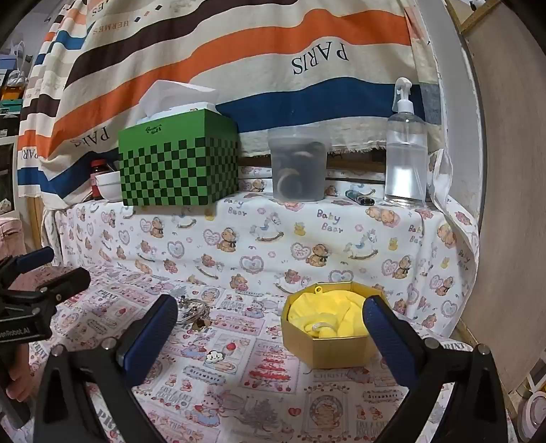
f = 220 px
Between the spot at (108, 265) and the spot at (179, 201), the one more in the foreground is the spot at (179, 201).
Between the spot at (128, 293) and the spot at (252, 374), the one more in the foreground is the spot at (252, 374).
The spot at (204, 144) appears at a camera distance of 26 centimetres.
